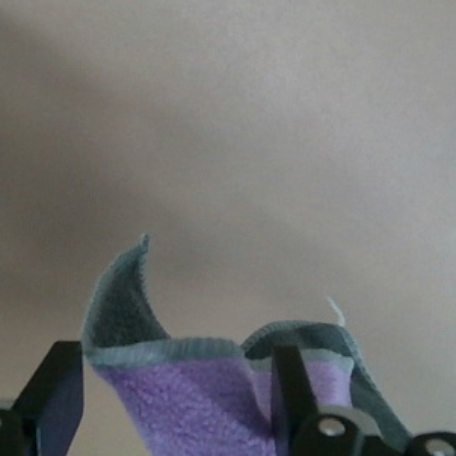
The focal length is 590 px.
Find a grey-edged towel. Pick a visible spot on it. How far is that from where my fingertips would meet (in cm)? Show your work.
Where the fingertips would meet: pixel (176, 395), depth: about 16.4 cm
Grey-edged towel: pixel (194, 425), depth: about 20.0 cm
Forward = object depth - fingertip depth = 20.0 - 16.4 = 3.6 cm
Right of the fingertips: about 0.4 cm
Down from the fingertips: about 2.4 cm
Straight-line distance = sqrt(forward^2 + right^2 + down^2) = sqrt(3.6^2 + 0.4^2 + 2.4^2) = 4.3 cm
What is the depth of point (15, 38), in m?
0.393
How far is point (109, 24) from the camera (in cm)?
40.7
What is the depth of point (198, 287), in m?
0.545
